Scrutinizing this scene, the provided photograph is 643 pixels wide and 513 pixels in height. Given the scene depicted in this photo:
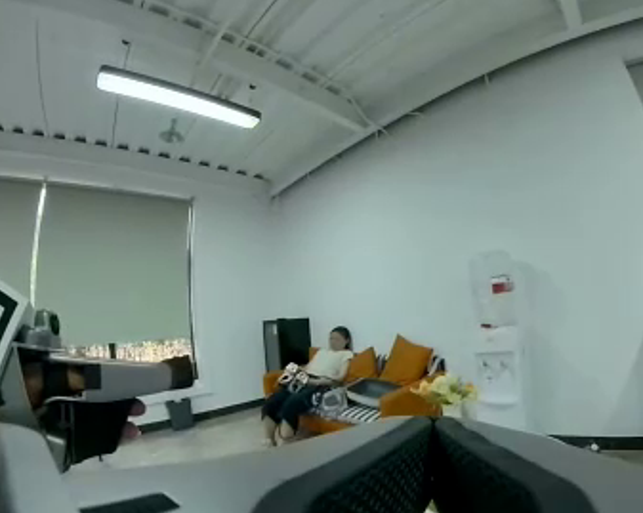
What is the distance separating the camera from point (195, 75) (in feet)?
7.055

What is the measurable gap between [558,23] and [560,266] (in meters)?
1.651

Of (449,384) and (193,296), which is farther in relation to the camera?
(193,296)

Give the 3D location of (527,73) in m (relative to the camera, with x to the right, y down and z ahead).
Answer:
(1.330, -1.373, 1.527)

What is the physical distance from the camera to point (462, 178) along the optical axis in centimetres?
192.1

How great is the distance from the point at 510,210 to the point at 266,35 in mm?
2090

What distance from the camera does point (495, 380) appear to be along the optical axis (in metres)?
1.327

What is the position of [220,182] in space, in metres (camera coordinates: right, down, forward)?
(-1.314, -0.935, 3.880)

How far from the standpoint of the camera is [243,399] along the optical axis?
3.464 meters

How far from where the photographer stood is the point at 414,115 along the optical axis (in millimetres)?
2366

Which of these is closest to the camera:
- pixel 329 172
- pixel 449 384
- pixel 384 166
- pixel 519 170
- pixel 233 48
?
pixel 449 384

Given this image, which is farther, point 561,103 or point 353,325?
point 353,325

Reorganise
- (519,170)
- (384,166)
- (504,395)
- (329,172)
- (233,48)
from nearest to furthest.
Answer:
(504,395) → (519,170) → (233,48) → (384,166) → (329,172)

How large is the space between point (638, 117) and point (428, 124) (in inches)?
62.68

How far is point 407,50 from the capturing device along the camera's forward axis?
188.7 centimetres

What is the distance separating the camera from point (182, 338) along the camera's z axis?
342.4cm

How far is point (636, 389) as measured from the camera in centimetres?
84.4

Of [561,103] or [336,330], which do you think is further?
[336,330]

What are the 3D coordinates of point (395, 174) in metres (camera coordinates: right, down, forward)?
(0.621, -0.735, 2.482)

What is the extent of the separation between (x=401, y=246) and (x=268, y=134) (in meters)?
1.893

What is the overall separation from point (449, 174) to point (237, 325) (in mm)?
2984

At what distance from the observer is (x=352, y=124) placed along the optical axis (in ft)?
8.385

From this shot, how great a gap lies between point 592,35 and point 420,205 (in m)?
1.830
